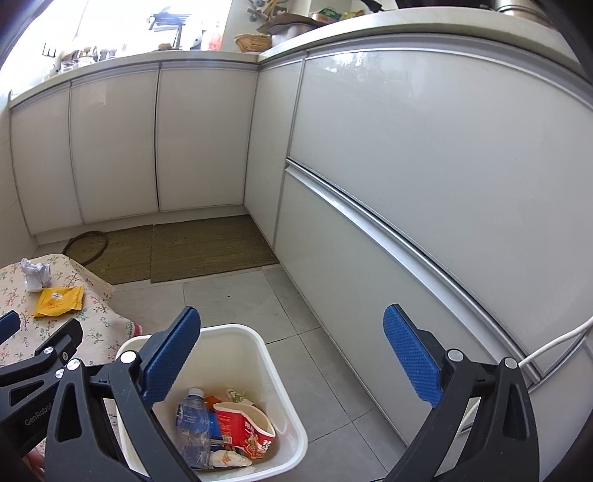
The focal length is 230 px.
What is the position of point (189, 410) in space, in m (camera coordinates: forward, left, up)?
(0.327, 0.200, -0.324)

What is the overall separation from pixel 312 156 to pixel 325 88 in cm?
16.6

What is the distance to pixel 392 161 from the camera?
311mm

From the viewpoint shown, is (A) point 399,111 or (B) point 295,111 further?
(B) point 295,111

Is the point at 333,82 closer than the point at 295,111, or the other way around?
the point at 333,82

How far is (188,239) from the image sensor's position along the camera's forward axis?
89.8 cm

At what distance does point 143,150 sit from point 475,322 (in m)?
1.069

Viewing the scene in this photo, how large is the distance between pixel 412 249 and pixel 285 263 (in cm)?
45.8

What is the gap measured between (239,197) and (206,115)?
0.410 metres

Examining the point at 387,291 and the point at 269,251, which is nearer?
the point at 387,291

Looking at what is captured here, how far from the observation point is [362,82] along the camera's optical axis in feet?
1.055

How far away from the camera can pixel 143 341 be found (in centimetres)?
25.4

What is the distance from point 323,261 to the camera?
518 mm

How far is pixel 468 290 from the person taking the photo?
0.720 ft

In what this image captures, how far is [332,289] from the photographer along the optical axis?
0.497 meters

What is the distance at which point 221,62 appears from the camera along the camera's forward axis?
63.8 cm

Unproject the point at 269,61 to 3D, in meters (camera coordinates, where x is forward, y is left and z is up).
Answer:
(0.636, 0.084, 0.672)

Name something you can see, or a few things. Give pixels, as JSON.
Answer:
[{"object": "white cable", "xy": [556, 340]}]
